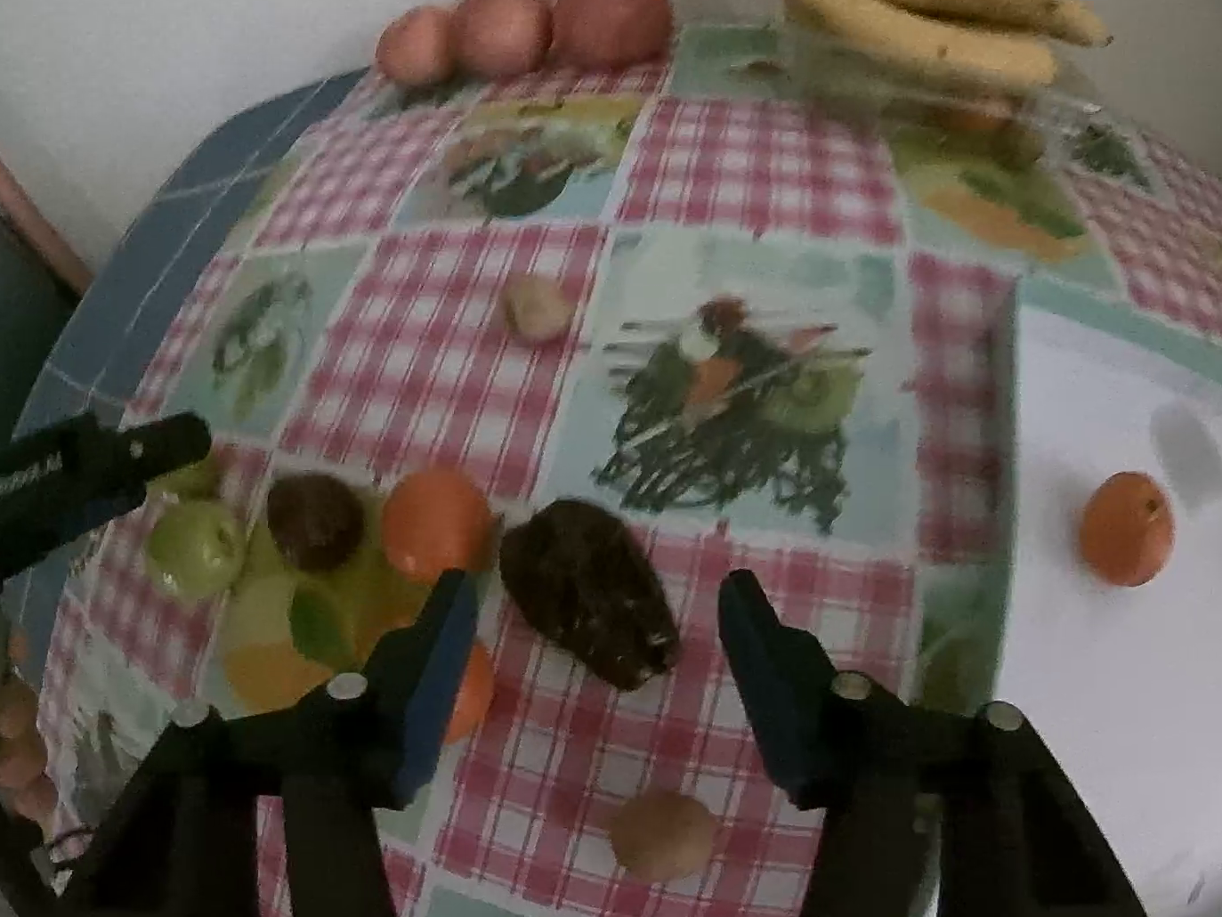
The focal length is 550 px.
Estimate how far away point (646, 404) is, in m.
0.185
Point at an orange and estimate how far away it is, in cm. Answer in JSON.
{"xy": [434, 511], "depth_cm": 15.1}
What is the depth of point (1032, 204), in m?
0.186
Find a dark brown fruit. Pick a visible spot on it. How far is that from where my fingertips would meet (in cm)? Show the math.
Where the fingertips would meet: at (597, 592), depth: about 12.9 cm
Dark brown fruit: at (573, 567), depth: about 13.5 cm
Ahead = object depth - fingertip depth = 13.5 - 12.9 = 0.6 cm
Right of the fingertips: about -0.6 cm
Down from the fingertips: about -0.5 cm
Total distance = sqrt(ahead^2 + right^2 + down^2) = sqrt(0.6^2 + (-0.6)^2 + (-0.5)^2) = 1.0 cm
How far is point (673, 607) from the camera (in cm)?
15.4
